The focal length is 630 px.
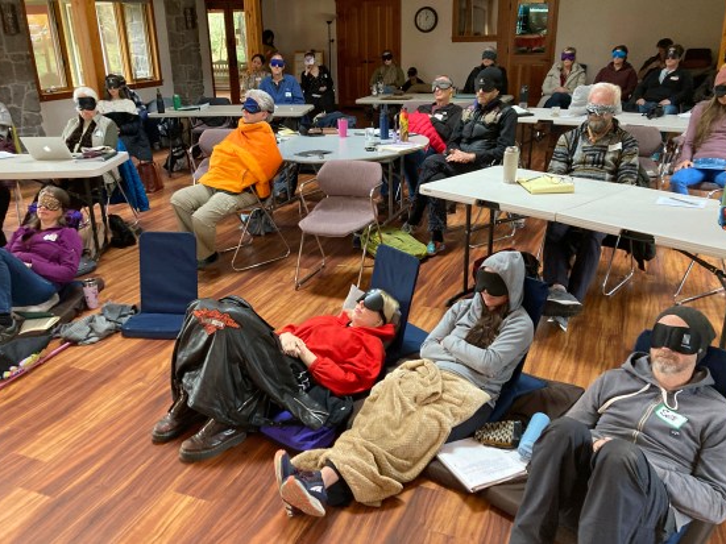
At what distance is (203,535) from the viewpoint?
2.37 m

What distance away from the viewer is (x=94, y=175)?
4788 millimetres

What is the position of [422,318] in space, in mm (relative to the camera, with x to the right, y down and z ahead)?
(380, 296, 4083)

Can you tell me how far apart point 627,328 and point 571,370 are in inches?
27.4

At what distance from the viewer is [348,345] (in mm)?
2978

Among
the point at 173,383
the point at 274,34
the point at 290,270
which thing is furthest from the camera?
the point at 274,34

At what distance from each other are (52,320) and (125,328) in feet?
1.58

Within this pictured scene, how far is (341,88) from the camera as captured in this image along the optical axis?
493 inches

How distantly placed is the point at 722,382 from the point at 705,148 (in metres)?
3.29

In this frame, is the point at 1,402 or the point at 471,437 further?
the point at 1,402

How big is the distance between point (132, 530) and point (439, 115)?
4446mm

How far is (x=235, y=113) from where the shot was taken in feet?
24.7

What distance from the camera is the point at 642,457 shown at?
75.6 inches

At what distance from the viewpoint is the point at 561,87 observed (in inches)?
360

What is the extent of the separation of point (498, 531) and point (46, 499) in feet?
5.91

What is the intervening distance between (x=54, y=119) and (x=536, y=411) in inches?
318

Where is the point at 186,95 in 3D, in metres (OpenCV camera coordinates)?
(-3.14, -3.14, 11.21)

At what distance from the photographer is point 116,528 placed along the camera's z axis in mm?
2400

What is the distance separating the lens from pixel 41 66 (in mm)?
8633

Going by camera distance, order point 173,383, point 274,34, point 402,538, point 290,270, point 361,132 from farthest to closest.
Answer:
point 274,34 → point 361,132 → point 290,270 → point 173,383 → point 402,538

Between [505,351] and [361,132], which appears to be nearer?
[505,351]

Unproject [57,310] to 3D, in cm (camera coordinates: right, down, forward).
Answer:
(-197, 25, 404)

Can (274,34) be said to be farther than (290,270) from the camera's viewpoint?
Yes
